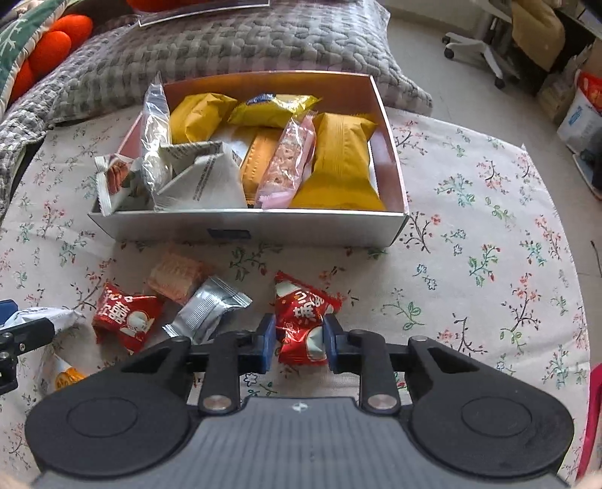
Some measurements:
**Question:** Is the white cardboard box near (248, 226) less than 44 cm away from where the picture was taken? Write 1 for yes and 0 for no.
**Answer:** 1

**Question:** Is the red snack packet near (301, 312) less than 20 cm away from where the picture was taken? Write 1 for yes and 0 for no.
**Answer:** 1

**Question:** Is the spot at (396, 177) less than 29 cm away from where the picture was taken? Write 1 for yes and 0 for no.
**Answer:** 1

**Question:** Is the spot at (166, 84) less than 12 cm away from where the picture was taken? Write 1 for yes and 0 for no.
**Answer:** 0

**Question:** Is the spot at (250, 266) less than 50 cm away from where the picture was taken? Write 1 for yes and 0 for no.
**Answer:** 1

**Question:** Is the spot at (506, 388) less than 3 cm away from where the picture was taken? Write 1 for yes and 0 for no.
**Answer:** 0

